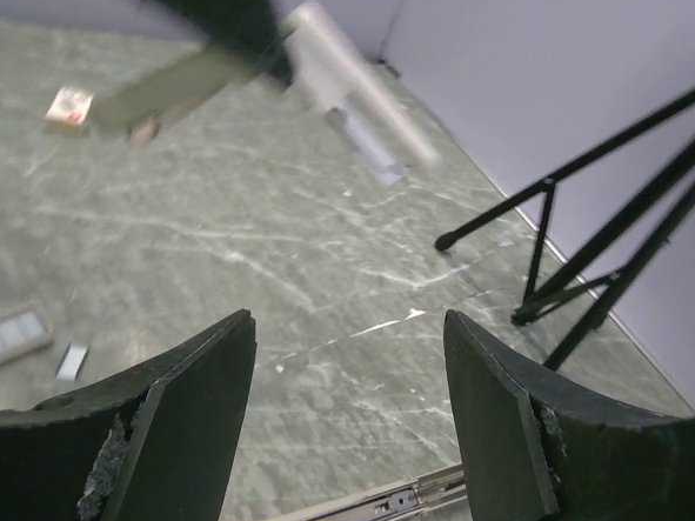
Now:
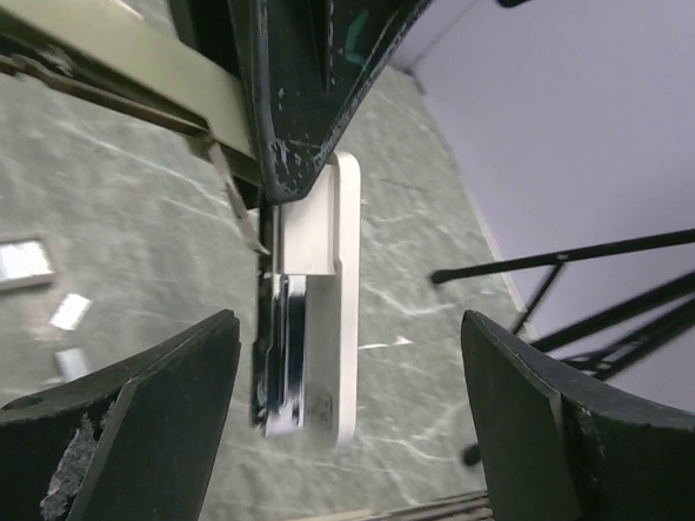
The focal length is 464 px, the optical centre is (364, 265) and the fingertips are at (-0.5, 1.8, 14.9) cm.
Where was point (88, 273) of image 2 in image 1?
[84, 326]
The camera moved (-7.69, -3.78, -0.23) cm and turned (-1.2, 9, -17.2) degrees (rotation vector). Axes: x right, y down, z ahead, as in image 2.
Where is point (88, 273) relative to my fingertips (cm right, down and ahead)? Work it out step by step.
Same point in image 1: (84, 326)
Lens distortion: small
Without the rotation = (84, 326) rotated by (1.2, -9, 17.2) degrees = (-31, 216)
Shift in x = -31 - 88 = -119 px
Pixels from centre = -31 - 364 = -395 px
Depth = (focal length * move right - pixels from centre * move ahead) / shift = (464 * (-7.69) - (-395) * (-0.23)) / (-119) = (-3568.16 - 90.85) / (-119) = -3659.01 / (-119) = 30.7 cm
Right of the camera ~ -18.4 cm
Down from the camera ~ 0.5 cm
Offset = (right, down, depth) - fingertips = (-18.4, 0.5, 30.7) - (-0.5, 1.8, 14.9) = (-17.9, -1.3, 15.8) cm
Would the fingertips close on that exact spot? no
